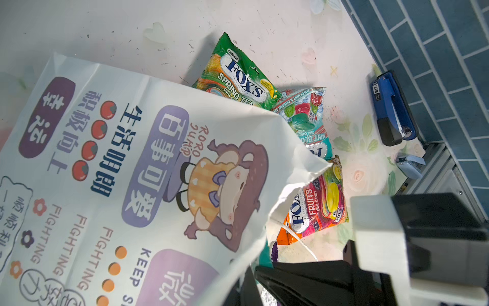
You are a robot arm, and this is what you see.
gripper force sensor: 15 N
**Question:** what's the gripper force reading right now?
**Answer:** the gripper force sensor reads 15 N.

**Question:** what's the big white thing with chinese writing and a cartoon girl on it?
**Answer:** it looks like a white printed bag.

**Question:** The length of the dark blue stapler @ <391, 108> is what in metres?
**Answer:** 0.151 meters

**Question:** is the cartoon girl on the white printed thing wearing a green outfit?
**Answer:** no, her outfit is yellow.

**Question:** Measure the orange packet @ <317, 204> to the green packet @ <238, 76>, straight line. Use metres.
**Answer:** 0.246 meters

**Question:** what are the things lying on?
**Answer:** a pale surface with a floral pattern

